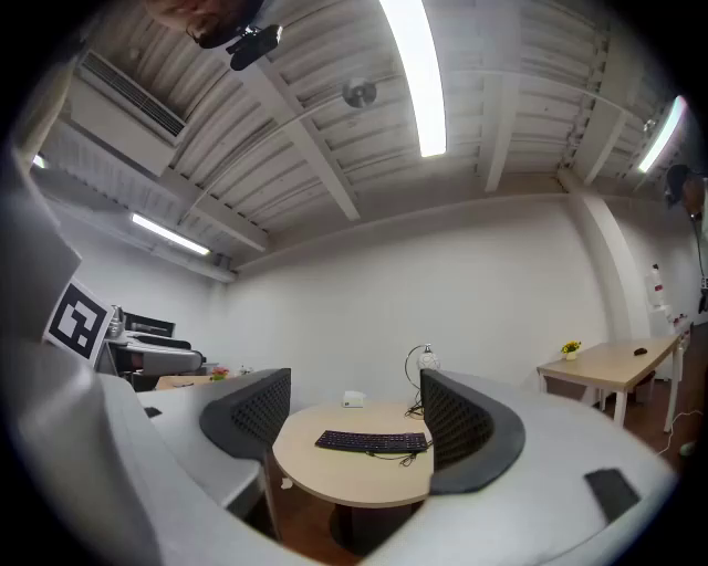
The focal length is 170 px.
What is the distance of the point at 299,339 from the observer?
80.88 inches

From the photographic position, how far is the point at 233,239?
9.056 feet

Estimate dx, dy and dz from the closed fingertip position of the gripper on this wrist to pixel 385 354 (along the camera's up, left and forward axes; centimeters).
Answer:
(-68.3, -30.9, 152.0)

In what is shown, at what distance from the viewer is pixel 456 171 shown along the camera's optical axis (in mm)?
1732

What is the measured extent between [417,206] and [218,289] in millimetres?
4267

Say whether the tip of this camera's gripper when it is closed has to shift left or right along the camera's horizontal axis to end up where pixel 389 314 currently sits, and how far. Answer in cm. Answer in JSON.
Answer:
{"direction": "right", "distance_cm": 36.5}

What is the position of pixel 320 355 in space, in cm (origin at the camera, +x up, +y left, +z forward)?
(-87.1, 43.0, 188.7)

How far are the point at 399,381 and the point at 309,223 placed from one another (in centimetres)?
244.4

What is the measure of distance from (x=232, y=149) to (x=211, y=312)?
3392 millimetres

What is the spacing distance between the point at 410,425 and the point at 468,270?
1.522 m

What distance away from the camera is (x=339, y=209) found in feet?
7.695

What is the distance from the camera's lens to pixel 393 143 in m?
1.451

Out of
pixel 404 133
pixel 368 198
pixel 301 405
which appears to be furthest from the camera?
pixel 368 198

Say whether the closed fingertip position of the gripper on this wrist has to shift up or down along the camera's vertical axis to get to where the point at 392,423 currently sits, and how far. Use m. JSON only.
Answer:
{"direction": "down", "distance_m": 0.659}

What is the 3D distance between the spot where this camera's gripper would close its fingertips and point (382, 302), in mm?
1729

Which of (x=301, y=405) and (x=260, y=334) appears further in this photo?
(x=260, y=334)

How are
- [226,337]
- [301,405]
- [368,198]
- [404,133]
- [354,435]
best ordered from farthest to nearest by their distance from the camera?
[226,337], [368,198], [301,405], [404,133], [354,435]

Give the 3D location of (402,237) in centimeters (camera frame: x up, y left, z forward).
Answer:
(55.5, -55.6, 194.4)

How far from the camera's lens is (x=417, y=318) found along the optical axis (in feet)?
5.296

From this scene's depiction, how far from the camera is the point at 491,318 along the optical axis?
4.389 feet

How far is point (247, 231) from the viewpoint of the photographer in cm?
234.6

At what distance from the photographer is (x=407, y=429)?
616 mm

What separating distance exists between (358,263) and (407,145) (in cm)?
147.8

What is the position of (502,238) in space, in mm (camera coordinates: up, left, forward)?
(501, -1640, 1484)

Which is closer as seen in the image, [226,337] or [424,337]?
[424,337]

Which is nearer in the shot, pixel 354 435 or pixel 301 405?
pixel 354 435

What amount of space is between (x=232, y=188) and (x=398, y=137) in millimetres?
2122
